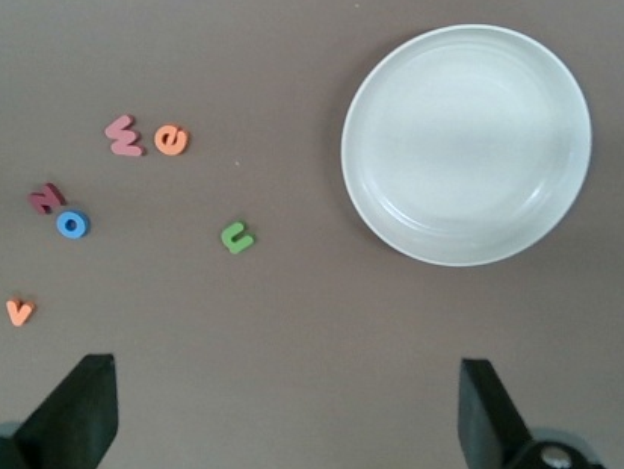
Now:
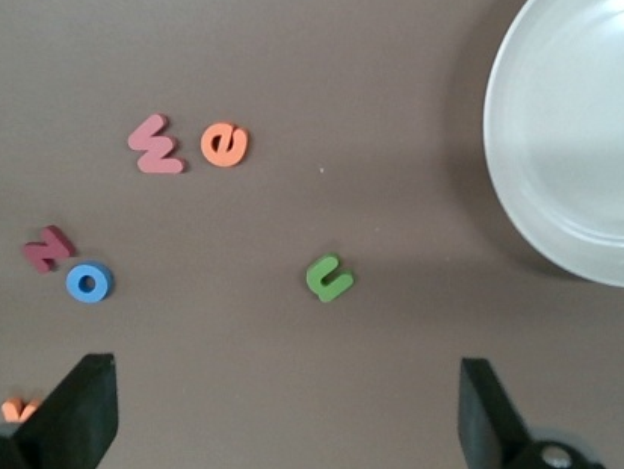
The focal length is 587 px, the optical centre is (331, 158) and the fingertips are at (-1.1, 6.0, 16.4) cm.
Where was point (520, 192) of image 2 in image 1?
[369, 192]
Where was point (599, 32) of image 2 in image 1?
[431, 90]
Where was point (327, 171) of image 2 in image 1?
[240, 165]
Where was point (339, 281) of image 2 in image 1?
[244, 240]
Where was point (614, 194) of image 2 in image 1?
[435, 200]
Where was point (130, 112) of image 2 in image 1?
[108, 111]
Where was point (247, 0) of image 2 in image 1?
[192, 43]
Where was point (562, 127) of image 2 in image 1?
[403, 151]
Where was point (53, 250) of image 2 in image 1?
[49, 200]
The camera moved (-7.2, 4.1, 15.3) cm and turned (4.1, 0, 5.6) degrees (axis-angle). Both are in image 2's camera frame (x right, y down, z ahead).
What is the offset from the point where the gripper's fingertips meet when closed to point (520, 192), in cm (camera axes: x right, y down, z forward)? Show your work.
In image 1: (369, 192)
Lens distortion: small
Without the rotation = (369, 192) rotated by (-4.1, 0, -5.6) degrees = (374, 230)
Parallax in x = 374 - 520 = -146 px
Pixels from centre = 374 - 331 = 43 px
Depth = (focal length * move right - pixels from centre * move ahead) / parallax = (587 * (-7.2) - 43 * 15.3) / (-146) = (-4226.4 - 657.9) / (-146) = -4884.3 / (-146) = 33.5 cm
Right of the camera = (x - centre x) * depth / focal length = (520 - 331) * 33.5 / 587 = 10.8 cm
Down from the camera = (y - centre y) * depth / focal length = (192 - 158) * 33.5 / 587 = 1.9 cm
From the fingertips = (right, down, depth) - fingertips = (10.8, 1.9, 33.5) - (-1.1, 6.0, 16.4) = (11.9, -4.1, 17.1) cm
Is that point where the fingertips would close? no
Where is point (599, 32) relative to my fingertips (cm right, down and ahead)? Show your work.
In image 1: (431, 90)
Lens distortion: small
Without the rotation = (431, 90) rotated by (-4.1, 0, -5.6) degrees = (425, 123)
Parallax in x = 425 - 599 = -174 px
Pixels from centre = 425 - 331 = 94 px
Depth = (focal length * move right - pixels from centre * move ahead) / parallax = (587 * (-7.2) - 94 * 15.3) / (-174) = (-4226.4 - 1438.2) / (-174) = -5664.6 / (-174) = 32.6 cm
Right of the camera = (x - centre x) * depth / focal length = (599 - 331) * 32.6 / 587 = 14.9 cm
Down from the camera = (y - centre y) * depth / focal length = (32 - 158) * 32.6 / 587 = -7.0 cm
From the fingertips = (right, down, depth) - fingertips = (14.9, -7.0, 32.6) - (-1.1, 6.0, 16.4) = (16.0, -13.0, 16.2) cm
Is that point where the fingertips would close? no
